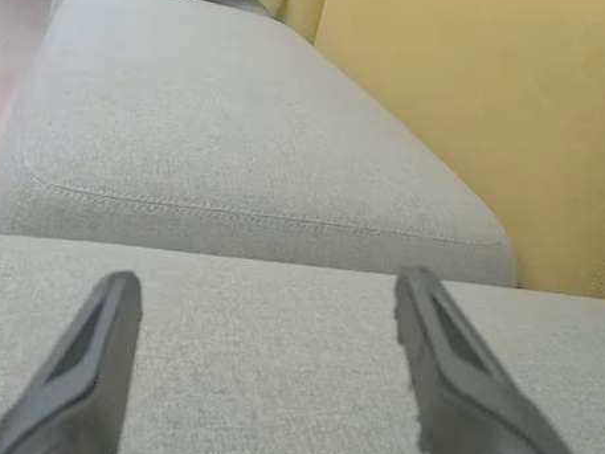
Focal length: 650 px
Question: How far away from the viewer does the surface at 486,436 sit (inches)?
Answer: It's about 3.0 in away.

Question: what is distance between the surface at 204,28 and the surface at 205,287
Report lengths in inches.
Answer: Somewhere around 34.3 in.

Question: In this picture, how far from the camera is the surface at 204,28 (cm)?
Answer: Estimated at 116.4 cm.

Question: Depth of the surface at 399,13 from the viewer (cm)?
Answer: Roughly 120.2 cm.

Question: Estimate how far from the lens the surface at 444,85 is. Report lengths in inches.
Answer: Its depth is about 39.4 in.

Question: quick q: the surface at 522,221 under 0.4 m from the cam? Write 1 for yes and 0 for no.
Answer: 0

